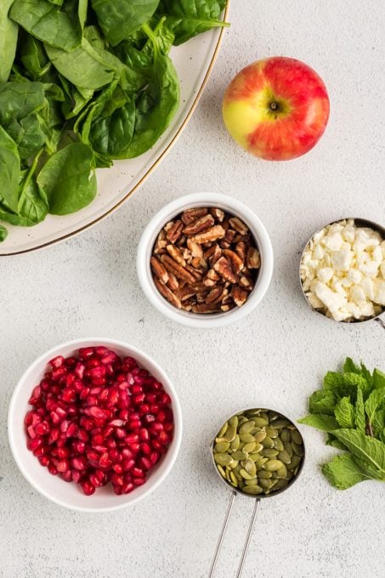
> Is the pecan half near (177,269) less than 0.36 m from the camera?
no
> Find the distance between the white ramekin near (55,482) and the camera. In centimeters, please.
70.8 cm
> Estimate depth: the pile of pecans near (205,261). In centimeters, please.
71.5 cm
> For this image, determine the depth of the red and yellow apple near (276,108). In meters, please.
0.693 m
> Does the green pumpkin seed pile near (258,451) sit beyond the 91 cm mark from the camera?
no
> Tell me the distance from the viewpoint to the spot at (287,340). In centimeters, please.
74.3 cm
